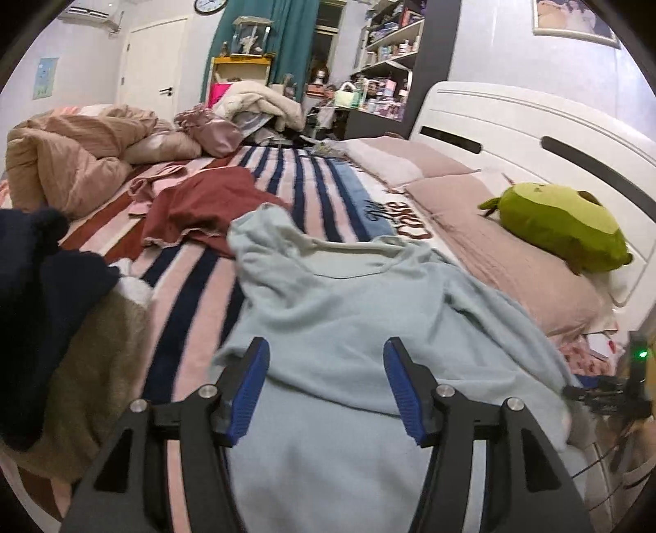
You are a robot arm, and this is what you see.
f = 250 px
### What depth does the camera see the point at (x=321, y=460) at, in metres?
0.159 metres

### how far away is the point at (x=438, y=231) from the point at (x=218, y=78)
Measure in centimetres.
280.7 centimetres

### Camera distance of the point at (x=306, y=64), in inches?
79.4 inches

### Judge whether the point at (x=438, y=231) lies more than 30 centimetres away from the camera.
yes

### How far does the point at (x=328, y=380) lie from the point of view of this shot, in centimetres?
21.6 centimetres

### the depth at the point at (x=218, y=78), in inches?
73.9 inches

